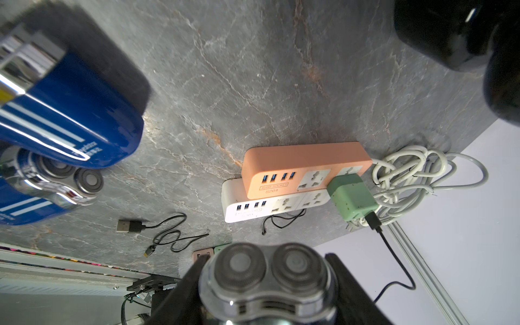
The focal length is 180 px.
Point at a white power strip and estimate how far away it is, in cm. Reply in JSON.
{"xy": [242, 209], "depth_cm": 21.8}
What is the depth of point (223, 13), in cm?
10.4
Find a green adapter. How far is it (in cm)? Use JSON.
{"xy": [351, 195], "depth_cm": 21.2}
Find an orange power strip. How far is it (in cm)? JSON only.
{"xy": [286, 169], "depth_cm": 18.2}
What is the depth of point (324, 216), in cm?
43.8
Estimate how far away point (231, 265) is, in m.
0.065
